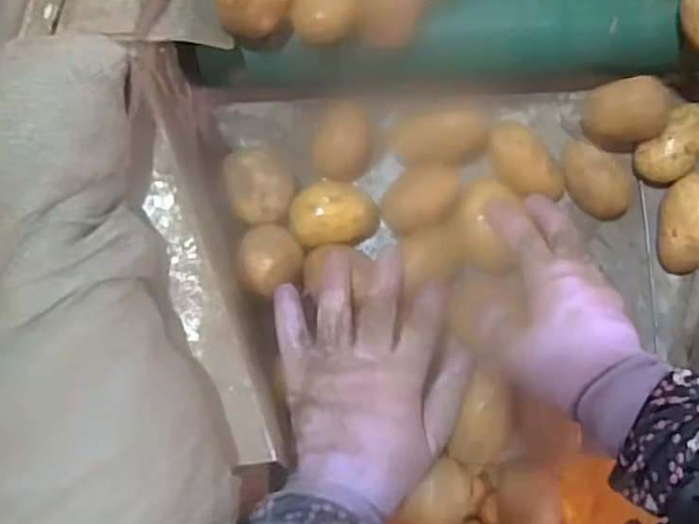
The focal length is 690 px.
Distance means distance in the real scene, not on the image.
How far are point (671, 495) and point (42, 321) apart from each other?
0.995 feet

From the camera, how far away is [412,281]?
0.482 metres

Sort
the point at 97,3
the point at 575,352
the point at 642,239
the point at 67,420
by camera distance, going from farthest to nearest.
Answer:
the point at 642,239 > the point at 97,3 > the point at 575,352 > the point at 67,420

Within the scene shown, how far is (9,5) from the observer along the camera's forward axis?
1.418 ft

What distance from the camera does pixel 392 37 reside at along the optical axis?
0.455m

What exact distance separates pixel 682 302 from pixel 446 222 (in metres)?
0.194

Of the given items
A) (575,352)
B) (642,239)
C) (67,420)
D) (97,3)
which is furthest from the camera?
(642,239)

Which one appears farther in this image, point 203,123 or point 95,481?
point 203,123

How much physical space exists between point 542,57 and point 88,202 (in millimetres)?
290

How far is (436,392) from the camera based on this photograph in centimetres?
45.4

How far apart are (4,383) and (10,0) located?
0.230 metres

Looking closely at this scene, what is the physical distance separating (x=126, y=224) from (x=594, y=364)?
0.260m

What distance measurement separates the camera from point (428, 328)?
1.481 ft

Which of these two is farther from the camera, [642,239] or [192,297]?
[642,239]

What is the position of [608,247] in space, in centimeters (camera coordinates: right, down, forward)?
(20.3, -1.0, 51.7)

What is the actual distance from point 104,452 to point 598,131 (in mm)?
354

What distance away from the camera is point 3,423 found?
1.108ft

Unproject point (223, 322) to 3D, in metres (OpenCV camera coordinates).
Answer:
(-0.065, 0.030, 0.411)

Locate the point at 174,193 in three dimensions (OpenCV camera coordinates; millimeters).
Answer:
(-96, -42, 418)

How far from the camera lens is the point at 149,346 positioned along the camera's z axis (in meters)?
0.365

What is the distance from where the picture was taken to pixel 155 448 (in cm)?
34.4

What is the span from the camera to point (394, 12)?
448 mm

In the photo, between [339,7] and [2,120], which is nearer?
[2,120]
